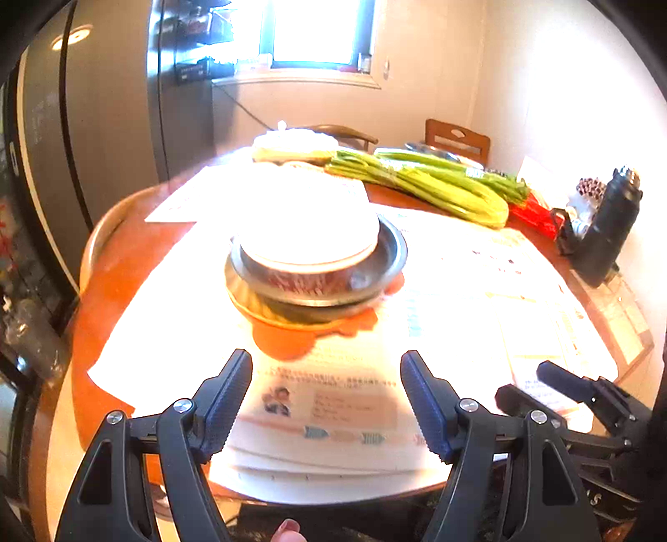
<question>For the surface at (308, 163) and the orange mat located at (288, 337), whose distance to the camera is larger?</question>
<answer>The surface at (308, 163)</answer>
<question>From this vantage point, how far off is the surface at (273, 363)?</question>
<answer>19.7 centimetres</answer>
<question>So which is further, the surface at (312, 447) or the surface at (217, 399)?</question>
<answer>The surface at (312, 447)</answer>
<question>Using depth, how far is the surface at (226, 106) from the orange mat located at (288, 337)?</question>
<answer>144.5 centimetres</answer>
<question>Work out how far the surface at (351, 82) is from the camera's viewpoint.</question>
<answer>106.2 centimetres</answer>
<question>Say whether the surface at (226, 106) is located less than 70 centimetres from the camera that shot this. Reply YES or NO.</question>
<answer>NO</answer>
